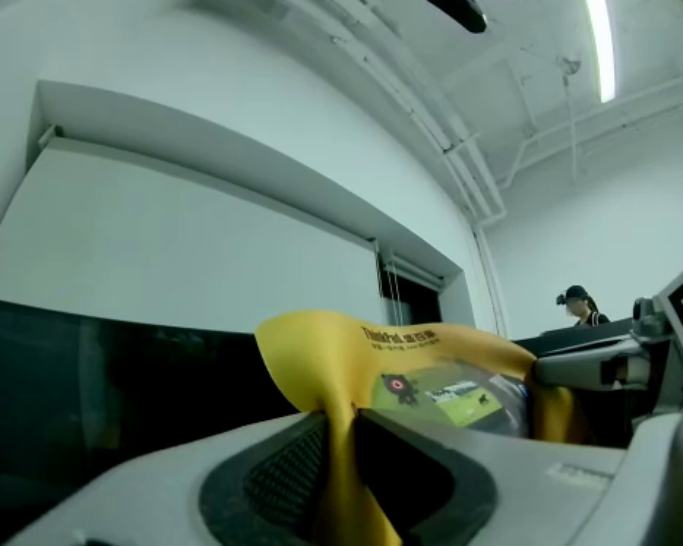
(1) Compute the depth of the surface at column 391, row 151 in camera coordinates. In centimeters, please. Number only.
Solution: 136.6
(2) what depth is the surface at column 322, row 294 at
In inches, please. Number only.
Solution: 29.1
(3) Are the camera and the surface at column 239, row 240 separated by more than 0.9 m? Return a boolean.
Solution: False
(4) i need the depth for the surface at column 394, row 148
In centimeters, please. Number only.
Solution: 144.7
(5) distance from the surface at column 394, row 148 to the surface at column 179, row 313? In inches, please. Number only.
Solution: 62.0
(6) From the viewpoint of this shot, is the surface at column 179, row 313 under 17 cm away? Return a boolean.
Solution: False
